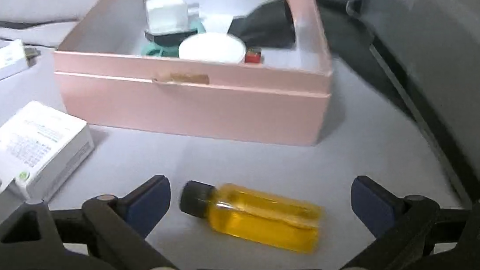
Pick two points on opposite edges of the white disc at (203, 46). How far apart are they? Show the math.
Physical span: about 5.6 cm
Opposite edges: (180, 44), (246, 50)
Span in the image = sqrt((246 - 180)^2 + (50 - 44)^2) = 66 px
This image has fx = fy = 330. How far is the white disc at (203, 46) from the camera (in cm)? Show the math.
Depth = focal length * physical span / span in the image = 330 * 5.6 / 66 = 28.0 cm
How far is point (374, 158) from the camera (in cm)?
24.2
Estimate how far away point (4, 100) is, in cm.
24.3
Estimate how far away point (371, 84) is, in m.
0.31
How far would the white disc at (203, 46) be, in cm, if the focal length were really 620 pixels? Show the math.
Depth = focal length * physical span / span in the image = 620 * 5.6 / 66 = 52.6 cm
